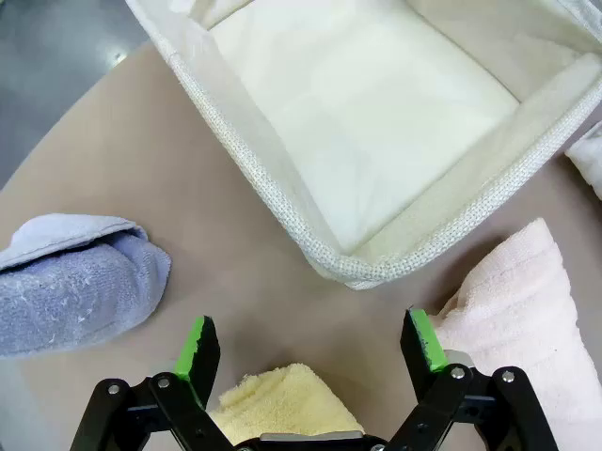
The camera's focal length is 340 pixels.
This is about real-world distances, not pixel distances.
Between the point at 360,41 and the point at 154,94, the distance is 19.2 centimetres.
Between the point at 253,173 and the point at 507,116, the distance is 22.7 centimetres.
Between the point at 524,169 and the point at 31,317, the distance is 21.4 centimetres.
